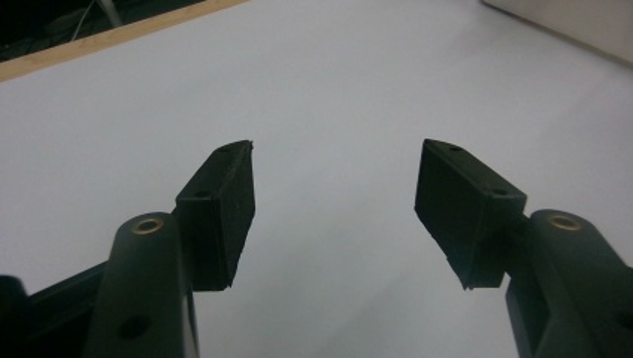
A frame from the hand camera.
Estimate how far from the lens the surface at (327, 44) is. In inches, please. 12.3 in or so.
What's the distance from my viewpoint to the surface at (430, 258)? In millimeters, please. I'd estimate 174 mm.
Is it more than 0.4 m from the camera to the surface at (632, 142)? no
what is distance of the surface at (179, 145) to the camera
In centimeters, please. I'd estimate 22.8 cm.
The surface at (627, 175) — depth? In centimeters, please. Around 21.3 cm.
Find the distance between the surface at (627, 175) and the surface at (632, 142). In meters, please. It's about 0.037 m.
